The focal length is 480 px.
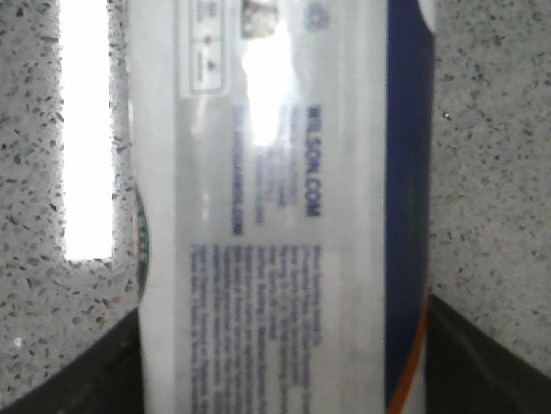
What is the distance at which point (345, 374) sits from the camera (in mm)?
80

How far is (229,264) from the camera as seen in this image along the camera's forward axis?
79mm

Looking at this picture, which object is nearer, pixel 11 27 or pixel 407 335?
pixel 407 335

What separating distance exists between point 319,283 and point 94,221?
99 mm

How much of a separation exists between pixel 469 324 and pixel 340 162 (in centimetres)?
4.1

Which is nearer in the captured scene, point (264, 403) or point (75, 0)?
point (264, 403)

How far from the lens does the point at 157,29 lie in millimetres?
78

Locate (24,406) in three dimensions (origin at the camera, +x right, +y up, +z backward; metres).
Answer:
(-0.036, -0.029, -0.071)

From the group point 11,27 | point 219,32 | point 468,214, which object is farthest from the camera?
point 468,214

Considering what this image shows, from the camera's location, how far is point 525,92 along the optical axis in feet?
0.586

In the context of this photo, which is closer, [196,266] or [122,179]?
[196,266]

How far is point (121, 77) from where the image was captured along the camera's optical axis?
15.5cm

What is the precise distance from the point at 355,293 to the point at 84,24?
0.408 feet

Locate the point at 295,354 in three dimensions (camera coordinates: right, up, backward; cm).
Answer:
(0.3, -2.4, -7.8)

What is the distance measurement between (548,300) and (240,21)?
16.4cm

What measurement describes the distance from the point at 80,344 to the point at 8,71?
0.087 meters

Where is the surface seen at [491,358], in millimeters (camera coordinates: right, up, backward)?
(36, -25, -80)

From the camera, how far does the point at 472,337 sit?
0.087 meters

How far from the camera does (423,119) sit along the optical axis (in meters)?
0.087

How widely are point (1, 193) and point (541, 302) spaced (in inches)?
7.47

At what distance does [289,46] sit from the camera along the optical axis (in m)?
0.077

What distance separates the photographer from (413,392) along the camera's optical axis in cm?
7.5

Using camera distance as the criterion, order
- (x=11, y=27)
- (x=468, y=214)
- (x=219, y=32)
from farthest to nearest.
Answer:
(x=468, y=214) → (x=11, y=27) → (x=219, y=32)
